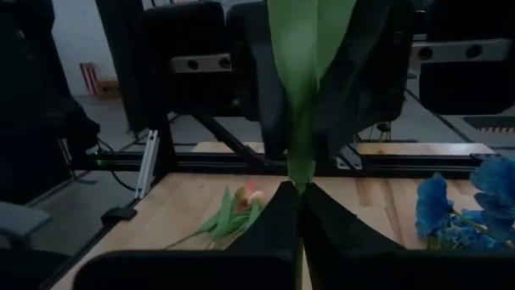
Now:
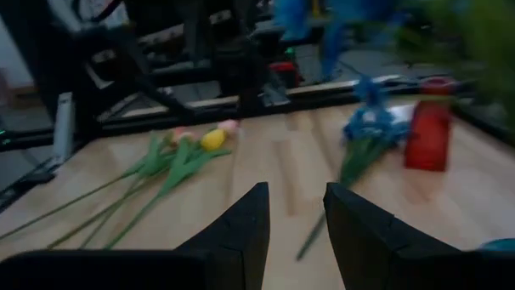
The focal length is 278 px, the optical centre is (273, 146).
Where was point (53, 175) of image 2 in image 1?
[136, 211]
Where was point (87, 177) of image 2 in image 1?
[164, 222]
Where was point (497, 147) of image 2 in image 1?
out of view
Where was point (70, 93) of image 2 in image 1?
[155, 132]
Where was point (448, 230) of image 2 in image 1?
out of view
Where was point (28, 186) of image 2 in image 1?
[114, 221]
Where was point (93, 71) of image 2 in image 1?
moved
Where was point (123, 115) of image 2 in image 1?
[194, 148]
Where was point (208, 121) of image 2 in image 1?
[277, 173]
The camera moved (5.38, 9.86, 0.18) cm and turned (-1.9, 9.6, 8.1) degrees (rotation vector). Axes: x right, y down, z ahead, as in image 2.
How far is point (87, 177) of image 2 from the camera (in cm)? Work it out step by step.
Match in image 1: (164, 222)
Lens distortion: small
Without the rotation = (164, 222) rotated by (1.9, -9.6, -8.1) degrees = (120, 237)
Disparity in y = 237 - 177 = 60 px
Pixels from centre = 237 - 146 = 91 px
Depth = (focal length * move down - pixels from centre * move ahead) / disparity = (278 * 9.86 - 91 * 0.18) / 60 = (2741.08 - 16.38) / 60 = 2724.7 / 60 = 45.4 cm
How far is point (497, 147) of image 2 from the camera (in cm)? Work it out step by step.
Match in image 1: out of view, so can't triangulate
Depth by eye ≈ 37.7 cm
